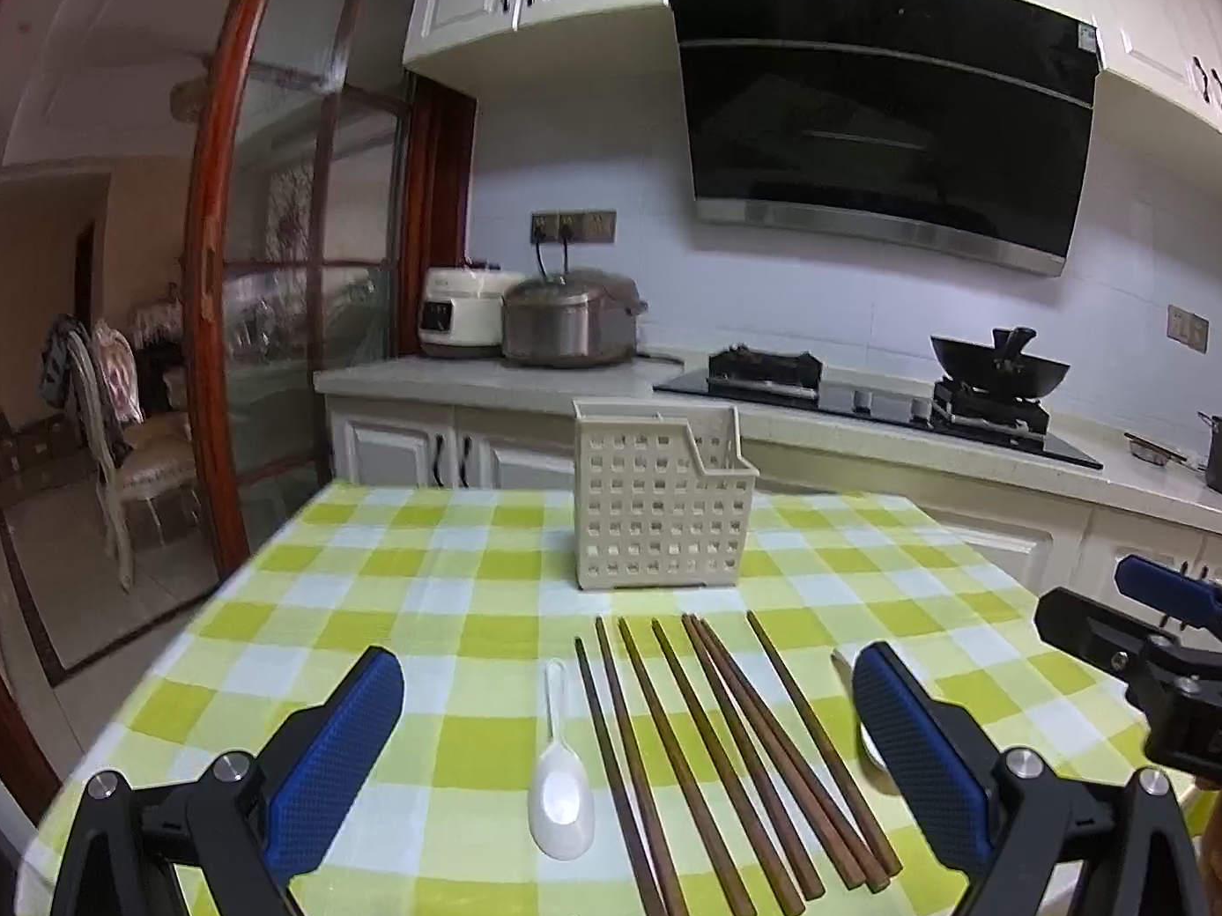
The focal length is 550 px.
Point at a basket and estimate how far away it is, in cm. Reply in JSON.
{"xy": [667, 477], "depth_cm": 42.3}
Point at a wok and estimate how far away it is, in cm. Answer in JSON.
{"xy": [995, 370], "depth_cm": 78.0}
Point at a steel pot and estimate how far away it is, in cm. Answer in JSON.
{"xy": [574, 318], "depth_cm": 105.0}
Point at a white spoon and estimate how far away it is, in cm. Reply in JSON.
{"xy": [559, 795], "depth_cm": 23.2}
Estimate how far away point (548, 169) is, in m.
1.323
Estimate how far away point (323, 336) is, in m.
1.233
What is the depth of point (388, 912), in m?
0.168
